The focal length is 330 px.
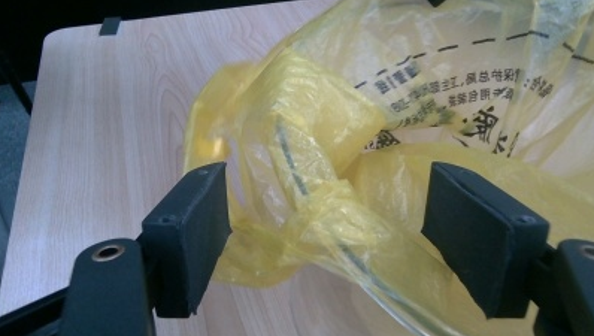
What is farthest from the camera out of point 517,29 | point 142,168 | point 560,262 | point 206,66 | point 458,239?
point 206,66

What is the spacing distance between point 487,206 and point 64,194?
29.6cm

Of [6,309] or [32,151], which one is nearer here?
[6,309]

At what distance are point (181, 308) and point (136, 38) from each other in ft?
1.43

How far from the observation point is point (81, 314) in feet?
0.16

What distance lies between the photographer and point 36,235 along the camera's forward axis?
0.777ft

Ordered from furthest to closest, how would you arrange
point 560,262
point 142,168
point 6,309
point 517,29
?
1. point 142,168
2. point 6,309
3. point 517,29
4. point 560,262

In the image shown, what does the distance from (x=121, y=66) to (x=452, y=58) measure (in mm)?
368

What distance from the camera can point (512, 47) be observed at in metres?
0.12

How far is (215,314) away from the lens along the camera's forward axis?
0.676 ft

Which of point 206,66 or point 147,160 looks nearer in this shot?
point 147,160

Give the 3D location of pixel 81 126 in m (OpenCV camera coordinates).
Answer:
(-0.206, -0.040, 0.310)

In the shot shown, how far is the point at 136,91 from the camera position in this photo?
34.6 centimetres

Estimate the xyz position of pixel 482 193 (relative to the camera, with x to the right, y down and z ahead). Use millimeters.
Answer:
(46, 6, 79)

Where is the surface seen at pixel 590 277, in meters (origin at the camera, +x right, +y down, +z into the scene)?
(0.050, 0.019, 0.055)

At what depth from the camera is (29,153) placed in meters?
0.29

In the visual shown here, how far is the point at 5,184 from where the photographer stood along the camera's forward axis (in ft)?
3.36

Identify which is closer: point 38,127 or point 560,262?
point 560,262

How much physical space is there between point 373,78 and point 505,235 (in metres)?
0.09

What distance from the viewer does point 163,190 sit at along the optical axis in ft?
0.88

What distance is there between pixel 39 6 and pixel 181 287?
1344mm

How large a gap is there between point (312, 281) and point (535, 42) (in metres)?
0.18

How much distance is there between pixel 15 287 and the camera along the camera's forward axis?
0.21 m
